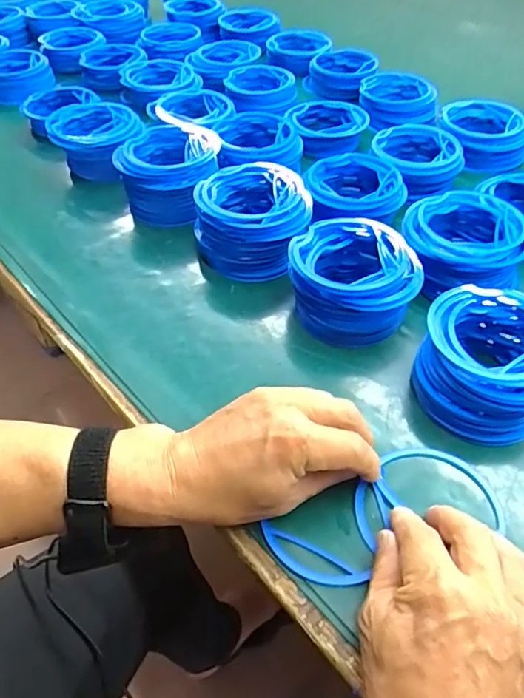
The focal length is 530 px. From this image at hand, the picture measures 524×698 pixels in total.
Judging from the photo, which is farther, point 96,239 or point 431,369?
point 96,239

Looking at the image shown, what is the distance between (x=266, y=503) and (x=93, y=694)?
1.129 feet

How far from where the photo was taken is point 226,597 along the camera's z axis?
0.968 m

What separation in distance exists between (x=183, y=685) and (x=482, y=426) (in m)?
0.836

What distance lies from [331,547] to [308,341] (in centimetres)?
17.6

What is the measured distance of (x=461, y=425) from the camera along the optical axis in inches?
15.12

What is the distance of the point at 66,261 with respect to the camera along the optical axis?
527 millimetres

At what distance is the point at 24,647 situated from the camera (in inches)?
18.09

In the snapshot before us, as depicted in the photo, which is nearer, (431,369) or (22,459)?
(22,459)

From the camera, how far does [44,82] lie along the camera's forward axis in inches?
30.11

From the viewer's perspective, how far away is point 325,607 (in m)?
0.309

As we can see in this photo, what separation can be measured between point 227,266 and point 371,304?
0.490 ft

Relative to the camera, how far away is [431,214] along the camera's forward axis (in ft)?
1.628

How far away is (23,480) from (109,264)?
0.272 metres

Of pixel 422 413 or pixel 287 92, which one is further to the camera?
pixel 287 92

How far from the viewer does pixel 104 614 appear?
0.540 meters

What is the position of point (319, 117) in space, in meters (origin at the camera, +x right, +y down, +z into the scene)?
(0.076, -0.305, 0.701)

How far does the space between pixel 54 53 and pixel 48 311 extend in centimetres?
54.7

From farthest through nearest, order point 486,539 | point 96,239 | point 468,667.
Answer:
point 96,239 > point 486,539 > point 468,667

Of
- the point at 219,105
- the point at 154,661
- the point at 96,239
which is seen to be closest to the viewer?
the point at 96,239

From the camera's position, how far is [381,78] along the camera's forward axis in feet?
2.364

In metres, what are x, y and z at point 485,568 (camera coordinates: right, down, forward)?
(0.113, 0.111, 0.268)

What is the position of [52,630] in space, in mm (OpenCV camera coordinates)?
(-185, 249, 470)
